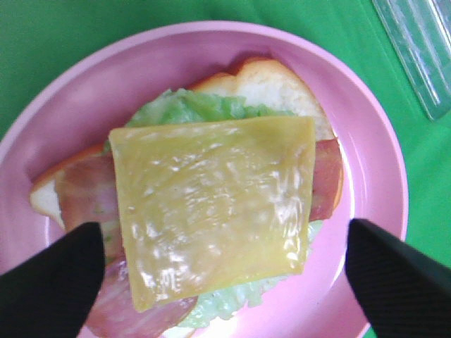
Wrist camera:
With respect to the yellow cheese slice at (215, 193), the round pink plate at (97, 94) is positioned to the left in the frame.
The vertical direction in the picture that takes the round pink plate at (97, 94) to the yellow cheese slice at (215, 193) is down.
